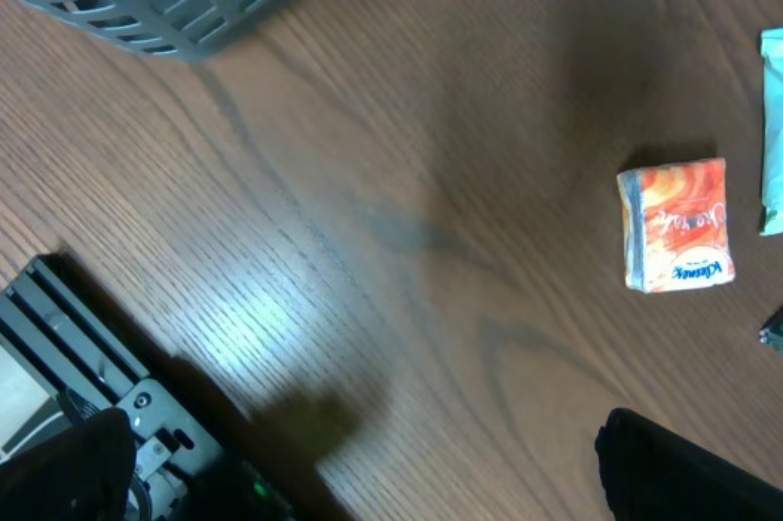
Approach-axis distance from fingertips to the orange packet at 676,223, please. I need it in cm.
about 18.4 cm
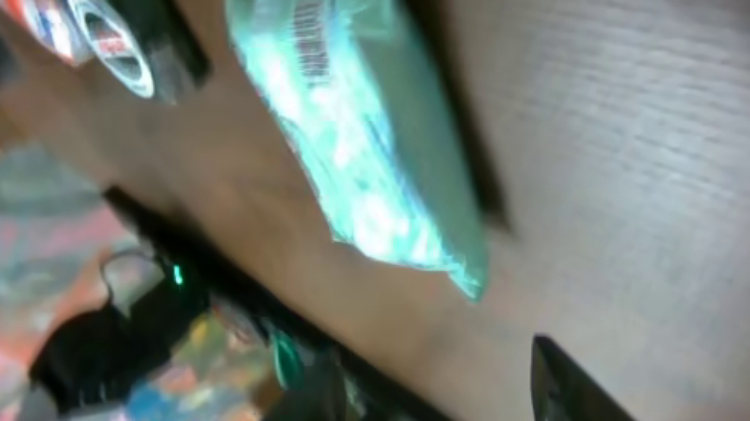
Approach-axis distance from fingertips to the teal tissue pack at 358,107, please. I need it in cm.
about 6.6 cm
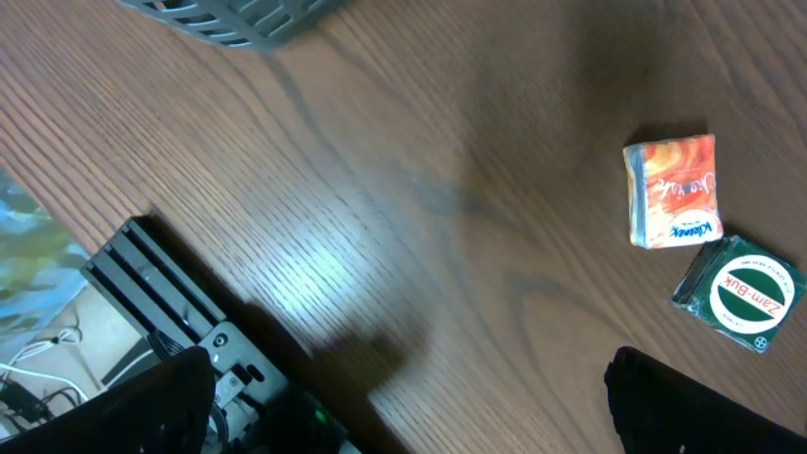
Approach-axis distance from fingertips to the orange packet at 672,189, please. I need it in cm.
about 18.6 cm
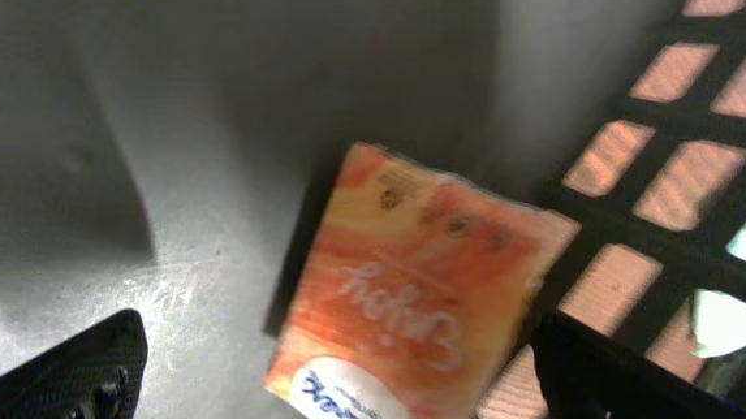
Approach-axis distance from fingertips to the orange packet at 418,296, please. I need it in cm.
about 0.5 cm
